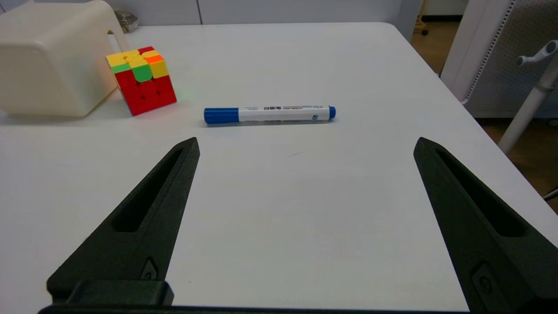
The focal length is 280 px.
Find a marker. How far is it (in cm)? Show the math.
Pixel: (269, 114)
Endpoints: (203, 116), (335, 113)
Apparent size = √((335 - 203)² + (116 - 113)²) = 132 px
Real size ≈ 16.8 cm
Distance from the camera = focal length × real size / apparent size = 280 × 16.8 / 132 = 35.6 cm
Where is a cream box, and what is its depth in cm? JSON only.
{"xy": [54, 65], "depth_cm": 31.9}
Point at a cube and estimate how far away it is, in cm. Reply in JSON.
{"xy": [141, 80], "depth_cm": 36.0}
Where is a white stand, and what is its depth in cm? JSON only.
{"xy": [527, 111], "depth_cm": 101.1}
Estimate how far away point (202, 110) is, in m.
0.39
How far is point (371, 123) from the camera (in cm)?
36.4
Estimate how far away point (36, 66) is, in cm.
32.0
